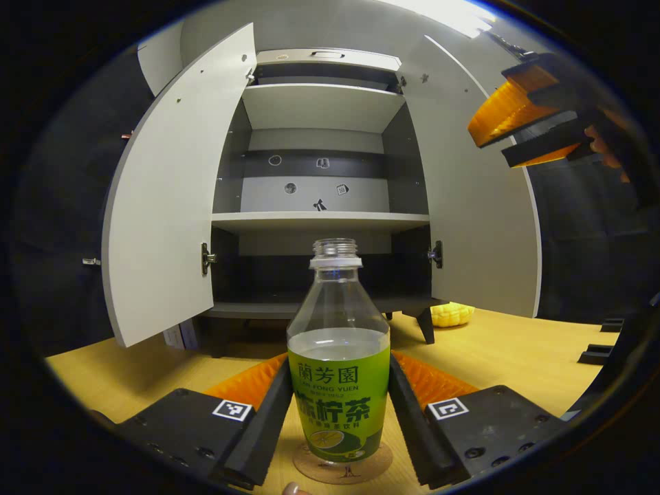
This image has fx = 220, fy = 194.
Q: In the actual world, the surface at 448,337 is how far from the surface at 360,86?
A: 39 inches
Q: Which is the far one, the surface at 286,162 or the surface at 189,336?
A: the surface at 286,162
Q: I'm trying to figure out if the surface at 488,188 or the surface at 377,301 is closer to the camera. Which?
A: the surface at 488,188
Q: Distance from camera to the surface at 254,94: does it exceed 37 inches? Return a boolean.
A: false
